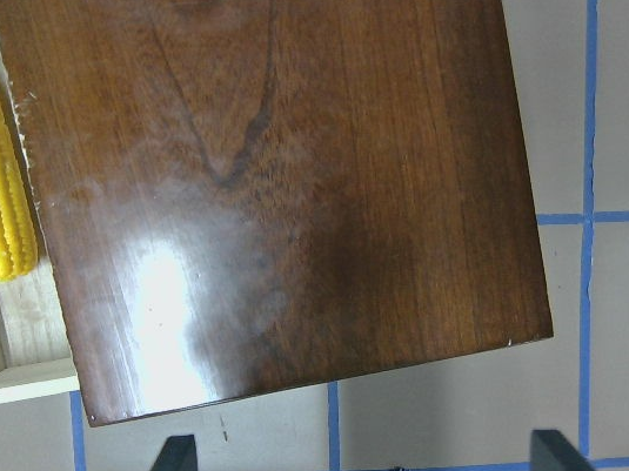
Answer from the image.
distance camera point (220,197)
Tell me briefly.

Maybe 288mm.

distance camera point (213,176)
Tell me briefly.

Maybe 287mm.

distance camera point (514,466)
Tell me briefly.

Maybe 518mm.

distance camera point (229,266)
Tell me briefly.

Maybe 291mm.

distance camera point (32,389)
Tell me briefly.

Maybe 335mm.

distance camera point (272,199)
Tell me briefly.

Maybe 289mm.

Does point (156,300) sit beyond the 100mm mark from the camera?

yes

